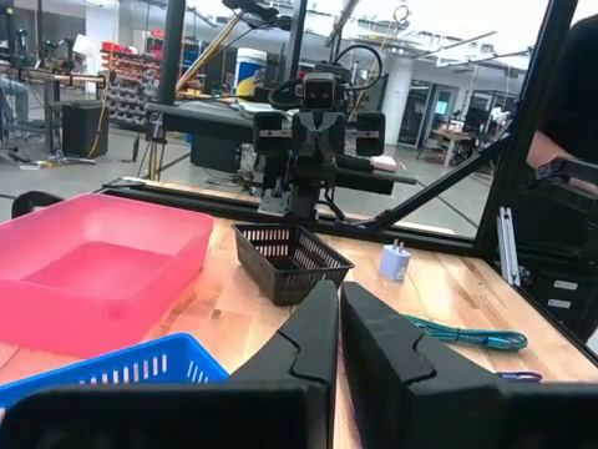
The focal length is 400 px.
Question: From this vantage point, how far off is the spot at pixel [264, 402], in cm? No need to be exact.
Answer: 3 cm

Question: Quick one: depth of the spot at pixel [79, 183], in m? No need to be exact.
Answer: 2.80 m

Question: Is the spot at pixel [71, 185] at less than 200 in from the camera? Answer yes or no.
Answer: Yes

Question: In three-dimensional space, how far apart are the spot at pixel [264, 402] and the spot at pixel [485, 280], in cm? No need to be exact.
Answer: 76 cm

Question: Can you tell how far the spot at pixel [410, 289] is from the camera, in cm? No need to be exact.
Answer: 63 cm

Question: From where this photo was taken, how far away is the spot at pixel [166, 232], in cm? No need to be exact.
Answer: 58 cm

